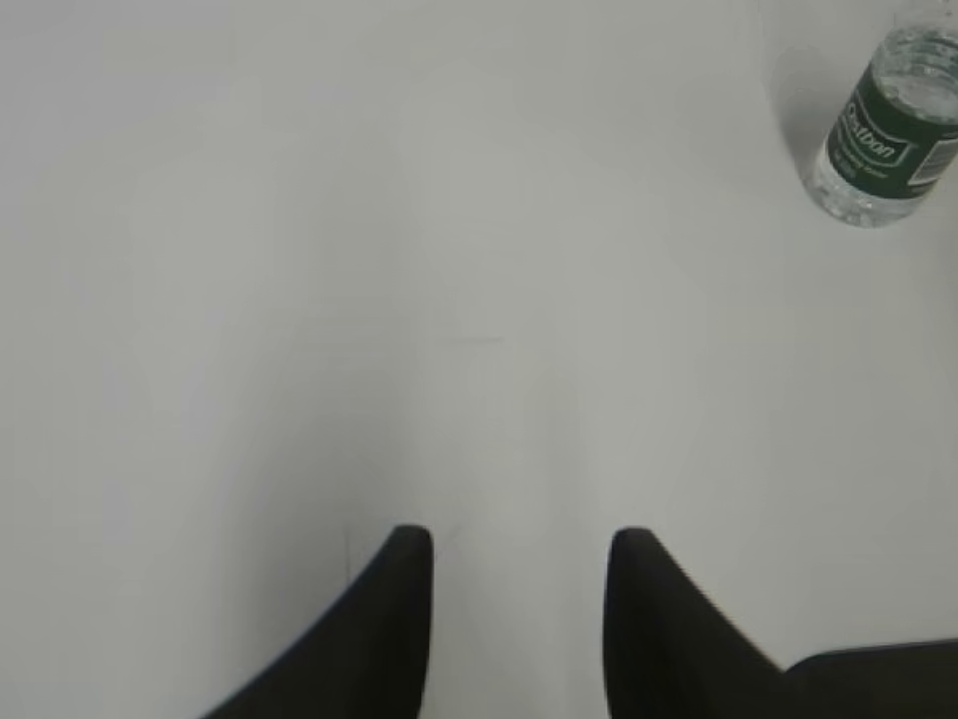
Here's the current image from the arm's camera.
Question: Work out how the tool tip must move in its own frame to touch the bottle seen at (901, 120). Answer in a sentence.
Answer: For the tool tip to get to the bottle seen at (901, 120), move it 6 inches right, 2 inches up and 10 inches forward.

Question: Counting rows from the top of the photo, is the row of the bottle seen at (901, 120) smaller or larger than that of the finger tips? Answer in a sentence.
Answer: The row number is smaller for the bottle seen at (901, 120).

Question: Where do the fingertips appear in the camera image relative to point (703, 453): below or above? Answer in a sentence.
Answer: In the camera image, the fingertips are below point (703, 453).

